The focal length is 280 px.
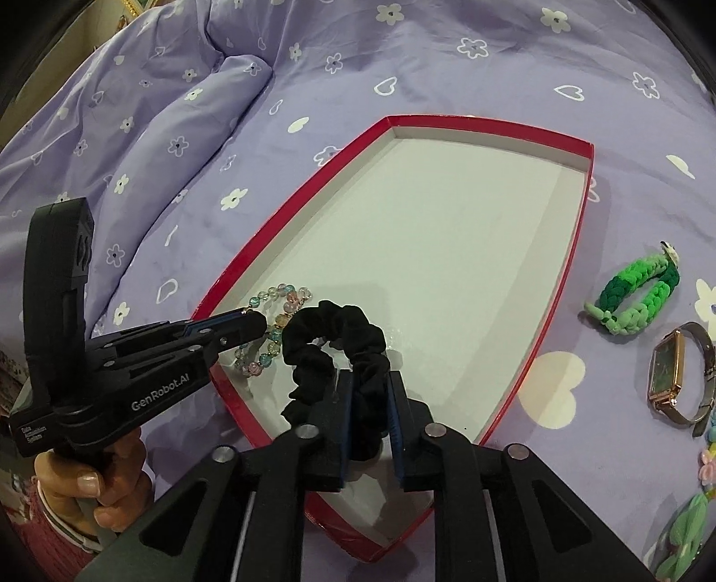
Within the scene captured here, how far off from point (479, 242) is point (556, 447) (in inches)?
4.91

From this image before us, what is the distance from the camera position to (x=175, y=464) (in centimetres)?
14.4

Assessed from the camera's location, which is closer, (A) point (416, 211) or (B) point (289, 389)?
(B) point (289, 389)

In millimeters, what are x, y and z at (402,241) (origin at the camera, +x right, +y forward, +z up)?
(26, 182, 44)

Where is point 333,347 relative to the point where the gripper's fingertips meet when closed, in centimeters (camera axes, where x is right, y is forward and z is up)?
(-1.9, 2.8, 1.3)

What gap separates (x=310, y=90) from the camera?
0.36 metres

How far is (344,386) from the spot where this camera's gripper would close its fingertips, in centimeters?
2.5

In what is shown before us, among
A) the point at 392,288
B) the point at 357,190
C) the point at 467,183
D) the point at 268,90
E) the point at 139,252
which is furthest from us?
the point at 268,90

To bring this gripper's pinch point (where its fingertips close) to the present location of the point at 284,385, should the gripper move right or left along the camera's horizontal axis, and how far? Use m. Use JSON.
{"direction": "left", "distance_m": 0.050}

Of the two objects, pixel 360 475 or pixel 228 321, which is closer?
pixel 360 475

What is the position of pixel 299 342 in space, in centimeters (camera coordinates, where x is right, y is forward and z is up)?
(-3.7, 15.4, -2.0)

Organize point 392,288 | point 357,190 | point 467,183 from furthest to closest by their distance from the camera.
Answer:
1. point 357,190
2. point 467,183
3. point 392,288

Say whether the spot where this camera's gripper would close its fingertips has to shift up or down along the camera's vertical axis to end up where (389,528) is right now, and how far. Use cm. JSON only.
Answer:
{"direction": "down", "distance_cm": 6.5}

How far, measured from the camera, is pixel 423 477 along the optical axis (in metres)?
0.07

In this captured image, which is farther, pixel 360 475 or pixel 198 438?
pixel 198 438

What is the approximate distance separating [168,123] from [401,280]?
0.58 metres

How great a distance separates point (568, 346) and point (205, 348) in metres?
0.18

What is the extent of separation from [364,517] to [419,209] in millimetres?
198

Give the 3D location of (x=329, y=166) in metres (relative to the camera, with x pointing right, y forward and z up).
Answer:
(-0.032, 0.231, 0.131)

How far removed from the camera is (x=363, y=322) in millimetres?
145

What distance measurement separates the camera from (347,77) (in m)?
0.33

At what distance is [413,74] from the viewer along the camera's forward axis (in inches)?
10.25

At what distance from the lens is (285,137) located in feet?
1.11

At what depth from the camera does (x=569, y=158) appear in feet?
0.49

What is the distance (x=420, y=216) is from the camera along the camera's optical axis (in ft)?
0.62

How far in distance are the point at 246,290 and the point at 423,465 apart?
200 millimetres

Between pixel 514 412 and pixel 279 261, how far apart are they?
0.20m
